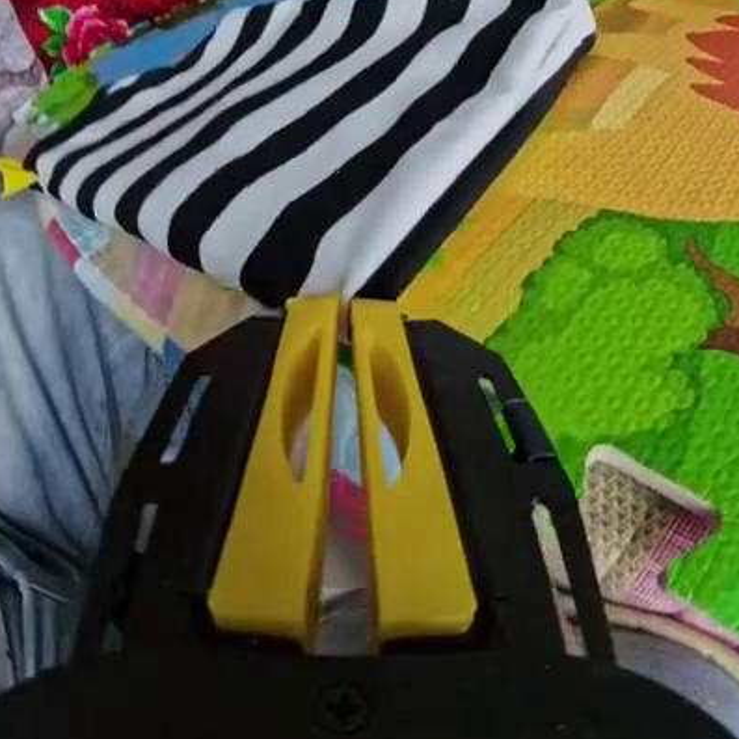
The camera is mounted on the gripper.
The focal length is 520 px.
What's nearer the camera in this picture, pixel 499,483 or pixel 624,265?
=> pixel 499,483
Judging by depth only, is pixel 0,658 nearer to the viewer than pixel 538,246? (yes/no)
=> no
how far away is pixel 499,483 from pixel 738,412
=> 16.3 cm
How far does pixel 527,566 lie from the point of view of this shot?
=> 6.8 cm
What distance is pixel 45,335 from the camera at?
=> 53.4 cm
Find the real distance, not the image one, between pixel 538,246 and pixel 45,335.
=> 53.6 cm
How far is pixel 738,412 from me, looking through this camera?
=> 18.2 cm
